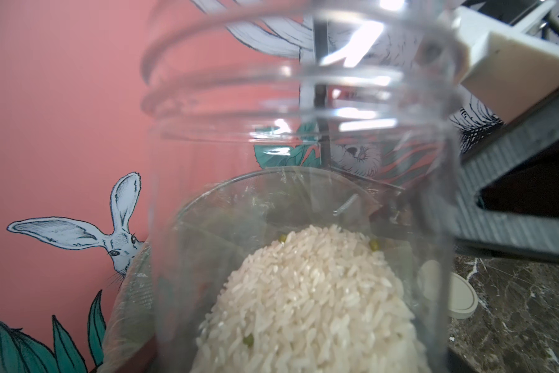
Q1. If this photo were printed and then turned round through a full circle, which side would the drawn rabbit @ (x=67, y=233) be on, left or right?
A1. left

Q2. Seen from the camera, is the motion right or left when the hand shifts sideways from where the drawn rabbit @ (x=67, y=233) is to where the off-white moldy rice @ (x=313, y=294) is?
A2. right

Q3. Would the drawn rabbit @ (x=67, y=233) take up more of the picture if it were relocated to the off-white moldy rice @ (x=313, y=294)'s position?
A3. yes

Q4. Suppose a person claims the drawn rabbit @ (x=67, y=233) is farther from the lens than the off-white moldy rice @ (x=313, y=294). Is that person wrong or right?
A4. right

